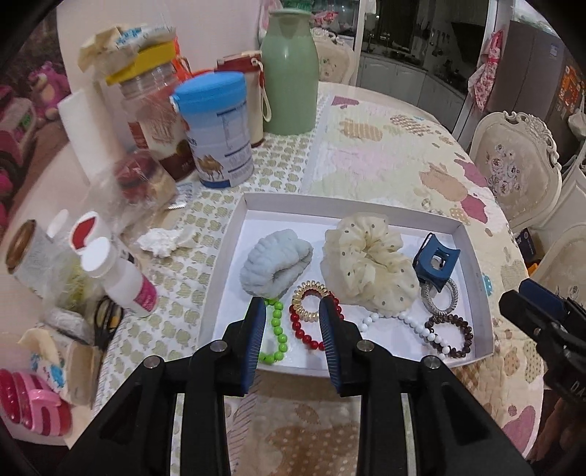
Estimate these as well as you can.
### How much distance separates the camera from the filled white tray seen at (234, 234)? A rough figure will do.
280 mm

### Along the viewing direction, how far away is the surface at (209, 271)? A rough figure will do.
264 mm

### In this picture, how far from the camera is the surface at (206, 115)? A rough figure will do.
241 mm

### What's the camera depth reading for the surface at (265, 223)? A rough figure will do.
305 mm

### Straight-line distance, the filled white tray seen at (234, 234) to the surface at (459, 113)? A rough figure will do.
2391 mm

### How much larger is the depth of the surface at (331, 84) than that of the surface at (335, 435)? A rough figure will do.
557 mm

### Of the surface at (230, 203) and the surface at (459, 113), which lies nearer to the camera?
the surface at (230, 203)

